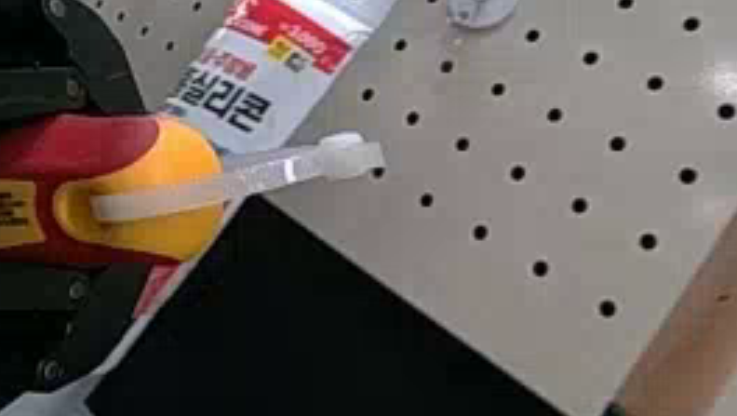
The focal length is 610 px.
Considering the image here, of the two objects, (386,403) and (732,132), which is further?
(386,403)

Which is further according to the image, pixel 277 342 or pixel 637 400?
pixel 277 342

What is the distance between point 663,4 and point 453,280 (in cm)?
14.4

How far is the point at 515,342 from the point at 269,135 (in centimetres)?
12.0

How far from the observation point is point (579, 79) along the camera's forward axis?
247 millimetres

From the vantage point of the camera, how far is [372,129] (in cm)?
28.8

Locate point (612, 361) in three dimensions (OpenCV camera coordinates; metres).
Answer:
(0.088, 0.055, 0.212)

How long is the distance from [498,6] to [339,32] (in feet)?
0.364

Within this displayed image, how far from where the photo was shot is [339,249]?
27.7 cm

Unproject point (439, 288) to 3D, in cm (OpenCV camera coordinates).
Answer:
(3.0, 3.3, 24.9)

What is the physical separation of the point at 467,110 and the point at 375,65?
57 millimetres

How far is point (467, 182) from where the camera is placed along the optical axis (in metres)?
0.257

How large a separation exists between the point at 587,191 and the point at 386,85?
110mm

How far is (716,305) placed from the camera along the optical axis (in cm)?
12.5

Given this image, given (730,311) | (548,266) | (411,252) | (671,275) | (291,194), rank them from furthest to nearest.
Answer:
(291,194) → (411,252) → (548,266) → (671,275) → (730,311)

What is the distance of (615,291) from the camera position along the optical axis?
8.58 inches

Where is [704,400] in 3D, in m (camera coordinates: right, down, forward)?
(0.072, 0.042, 0.124)

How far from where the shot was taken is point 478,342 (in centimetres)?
23.6

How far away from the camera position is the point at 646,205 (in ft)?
0.727

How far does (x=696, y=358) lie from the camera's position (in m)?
0.125

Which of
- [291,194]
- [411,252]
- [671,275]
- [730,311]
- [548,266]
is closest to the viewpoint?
[730,311]

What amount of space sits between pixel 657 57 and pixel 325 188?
0.157 m

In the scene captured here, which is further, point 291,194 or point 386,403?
point 291,194
